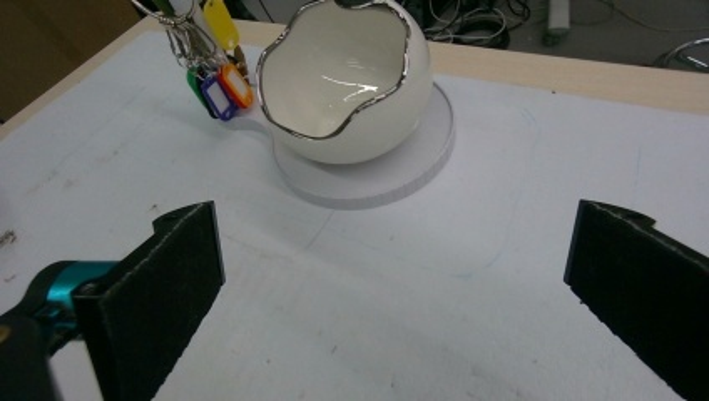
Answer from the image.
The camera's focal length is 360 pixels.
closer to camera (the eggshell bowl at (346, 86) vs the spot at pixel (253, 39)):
the eggshell bowl at (346, 86)
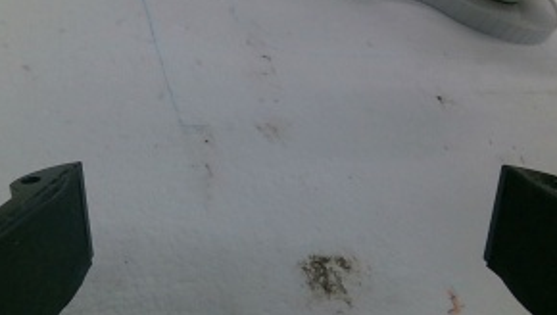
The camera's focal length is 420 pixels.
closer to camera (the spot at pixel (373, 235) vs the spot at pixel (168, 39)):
the spot at pixel (373, 235)
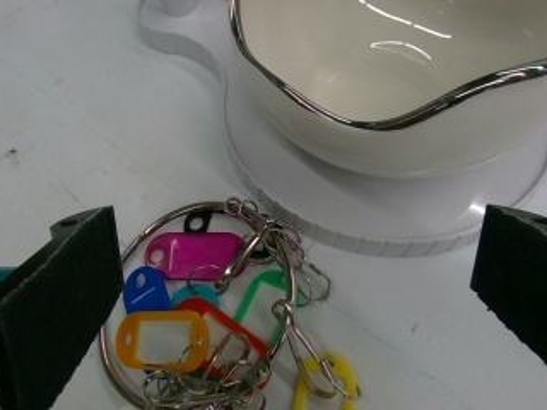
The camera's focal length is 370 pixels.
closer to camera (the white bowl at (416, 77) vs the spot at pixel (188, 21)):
the white bowl at (416, 77)
